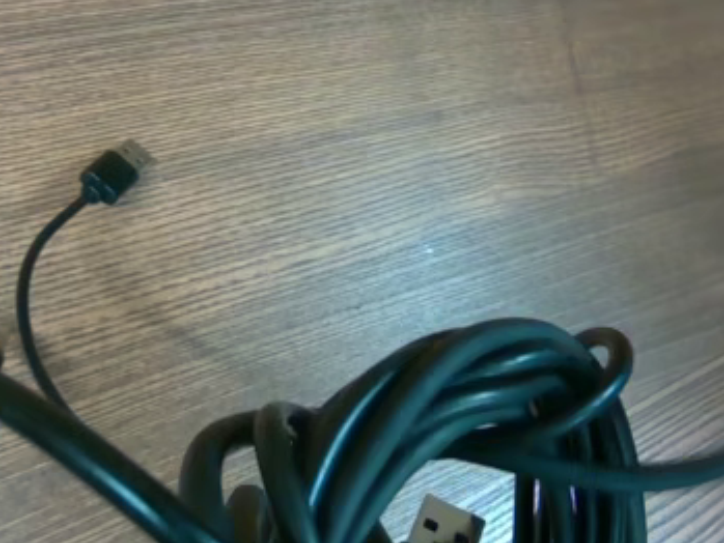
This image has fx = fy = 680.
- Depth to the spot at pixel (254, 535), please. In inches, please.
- 3 inches
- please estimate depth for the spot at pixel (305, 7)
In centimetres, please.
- 29 centimetres
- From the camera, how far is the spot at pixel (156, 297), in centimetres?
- 25 centimetres
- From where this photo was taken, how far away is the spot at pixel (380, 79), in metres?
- 0.31 metres
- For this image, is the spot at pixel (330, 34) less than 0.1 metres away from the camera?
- No
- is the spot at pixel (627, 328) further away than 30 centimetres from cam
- Yes
